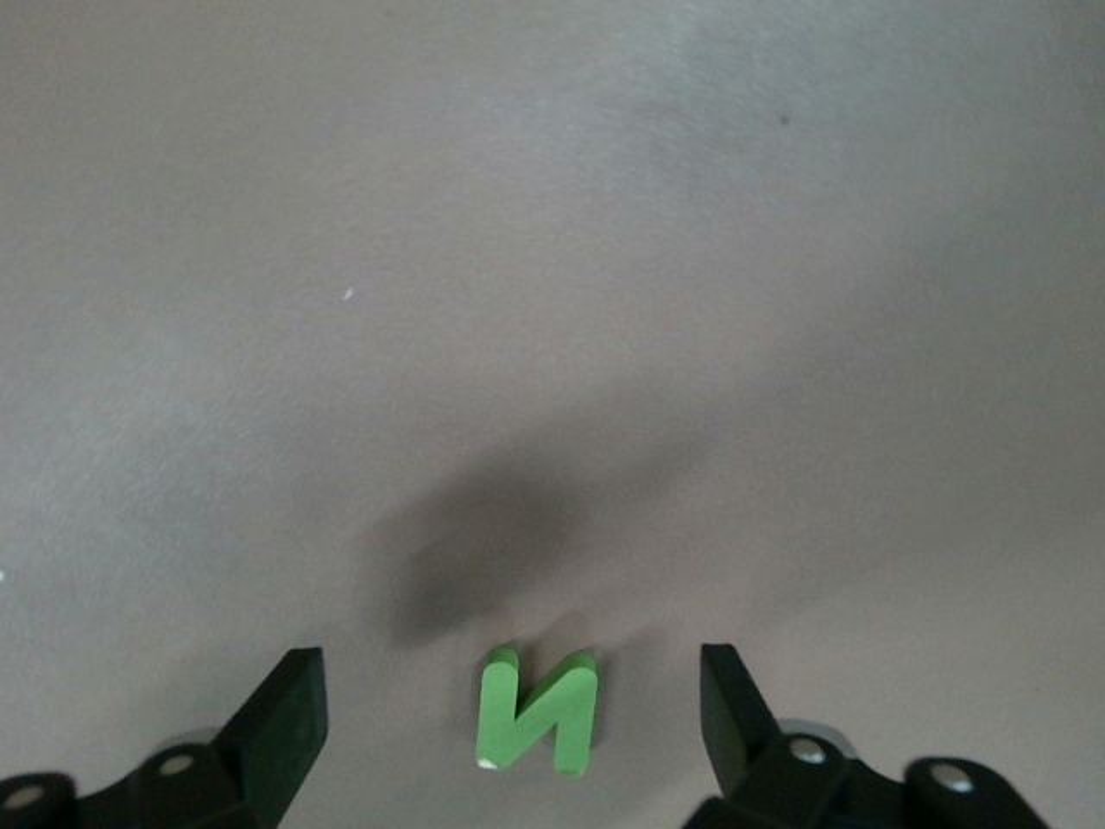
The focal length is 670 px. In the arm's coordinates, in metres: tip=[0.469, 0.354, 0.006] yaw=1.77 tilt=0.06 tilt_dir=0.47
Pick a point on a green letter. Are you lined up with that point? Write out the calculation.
Green letter: pixel (561, 700)
Where the gripper would land: (514, 634)
Error right in the image ≈ 0.012 m
Error up in the image ≈ -0.015 m
Image right, in the arm's axes = (cos(yaw), sin(yaw)) = (cos(1.77), sin(1.77)) = (-0.198, 0.980)
Image up, in the arm's axes = (-sin(yaw), cos(yaw)) = (-0.980, -0.198)
Move = error right * image right + error up * image up = 0.012 * (-0.198, 0.980) + (-0.015) * (-0.980, -0.198) = (0.012, 0.015) m
Goal = tip + move = (0.469, 0.354) + (0.012, 0.015) = (0.481, 0.369) m
Length of the move = sqrt(0.012^2 + 0.015^2) = 0.019 m
Lined up (within 0.02 m)? 0.019 < 0.02, so yes
